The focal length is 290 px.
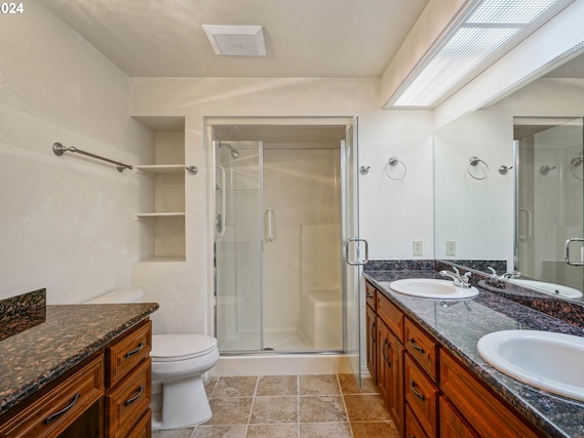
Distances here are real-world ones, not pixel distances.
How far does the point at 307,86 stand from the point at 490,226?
170 cm

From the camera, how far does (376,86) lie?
2.38m

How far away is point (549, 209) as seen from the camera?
135cm

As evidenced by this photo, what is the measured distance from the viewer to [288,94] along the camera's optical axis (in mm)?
2386

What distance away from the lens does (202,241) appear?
2.40 metres

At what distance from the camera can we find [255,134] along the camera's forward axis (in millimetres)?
2782

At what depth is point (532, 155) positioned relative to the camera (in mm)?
1452

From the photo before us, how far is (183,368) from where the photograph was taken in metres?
1.86

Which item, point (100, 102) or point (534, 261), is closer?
point (534, 261)

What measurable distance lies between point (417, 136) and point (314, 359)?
2.07 meters

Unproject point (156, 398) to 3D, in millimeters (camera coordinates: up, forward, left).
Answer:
(-1308, 2180, 982)

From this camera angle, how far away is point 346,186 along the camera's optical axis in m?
2.47

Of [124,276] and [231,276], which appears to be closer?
[124,276]

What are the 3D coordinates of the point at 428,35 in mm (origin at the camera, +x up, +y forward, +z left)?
(981, 1531, -731)

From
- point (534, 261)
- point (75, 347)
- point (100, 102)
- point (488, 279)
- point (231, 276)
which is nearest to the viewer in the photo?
point (75, 347)

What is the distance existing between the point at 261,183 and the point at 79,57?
5.00 feet

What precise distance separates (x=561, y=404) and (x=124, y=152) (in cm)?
272

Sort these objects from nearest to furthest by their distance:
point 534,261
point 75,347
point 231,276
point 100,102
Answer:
point 75,347 < point 534,261 < point 100,102 < point 231,276

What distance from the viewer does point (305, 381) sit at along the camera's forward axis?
2382mm

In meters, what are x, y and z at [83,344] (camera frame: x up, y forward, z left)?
(-0.44, 1.06, 0.72)

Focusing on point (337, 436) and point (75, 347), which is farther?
point (337, 436)

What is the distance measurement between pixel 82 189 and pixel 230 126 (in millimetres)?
1181

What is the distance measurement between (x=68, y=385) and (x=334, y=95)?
2.35 m
